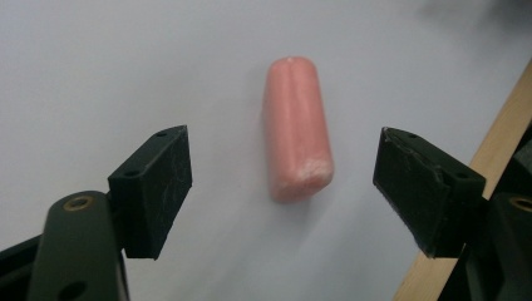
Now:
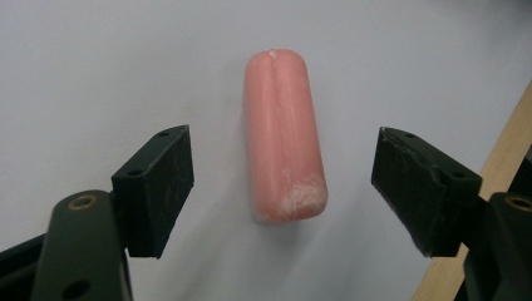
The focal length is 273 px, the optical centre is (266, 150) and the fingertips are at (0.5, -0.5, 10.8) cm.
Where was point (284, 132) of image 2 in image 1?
[299, 119]
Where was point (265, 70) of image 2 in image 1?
[284, 72]
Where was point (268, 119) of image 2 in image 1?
[286, 109]
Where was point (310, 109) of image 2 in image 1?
[320, 103]
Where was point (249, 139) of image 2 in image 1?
[270, 126]
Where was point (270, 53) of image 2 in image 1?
[288, 59]
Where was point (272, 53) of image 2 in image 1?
[290, 59]
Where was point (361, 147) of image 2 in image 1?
[364, 143]
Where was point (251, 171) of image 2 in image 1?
[272, 150]
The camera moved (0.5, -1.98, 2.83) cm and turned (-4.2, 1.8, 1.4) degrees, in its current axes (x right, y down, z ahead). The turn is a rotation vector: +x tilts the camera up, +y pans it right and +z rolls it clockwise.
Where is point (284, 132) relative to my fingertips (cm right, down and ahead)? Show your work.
Match in image 1: (299, 119)
Lens distortion: small
Corrected for the turn = (299, 119) rotated by (4.2, -1.8, -1.4) degrees = (290, 98)
Disparity in y = 98 - 132 = -34 px
Pixels from centre = 98 - 150 = -52 px
Depth = (focal length * move down - pixels from centre * move ahead) / disparity = (273 * (-1.98) - (-52) * 2.83) / (-34) = (-540.54 - (-147.16)) / (-34) = -393.38 / (-34) = 11.6 cm
Right of the camera = (x - centre x) * depth / focal length = (284 - 266) * 11.6 / 273 = 0.8 cm
Down from the camera = (y - centre y) * depth / focal length = (132 - 150) * 11.6 / 273 = -0.8 cm
Offset = (right, down, depth) - fingertips = (0.8, -0.8, 11.6) - (0.5, -0.5, 10.8) = (0.3, -0.3, 0.8) cm
Between the fingers? maybe
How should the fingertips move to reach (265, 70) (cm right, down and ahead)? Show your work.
Match in image 1: (284, 72)
Lens distortion: small
Corrected for the turn = (284, 72) rotated by (4.2, -1.8, -1.4) degrees = (274, 50)
Disparity in y = 50 - 70 = -20 px
Pixels from centre = 50 - 150 = -100 px
Depth = (focal length * move down - pixels from centre * move ahead) / disparity = (273 * (-1.98) - (-100) * 2.83) / (-20) = (-540.54 - (-283)) / (-20) = -257.54 / (-20) = 12.9 cm
Right of the camera = (x - centre x) * depth / focal length = (265 - 266) * 12.9 / 273 = 0.0 cm
Down from the camera = (y - centre y) * depth / focal length = (70 - 150) * 12.9 / 273 = -3.8 cm
Offset = (right, down, depth) - fingertips = (0.0, -3.8, 12.9) - (0.5, -0.5, 10.8) = (-0.5, -3.3, 2.1) cm
Between the fingers? no
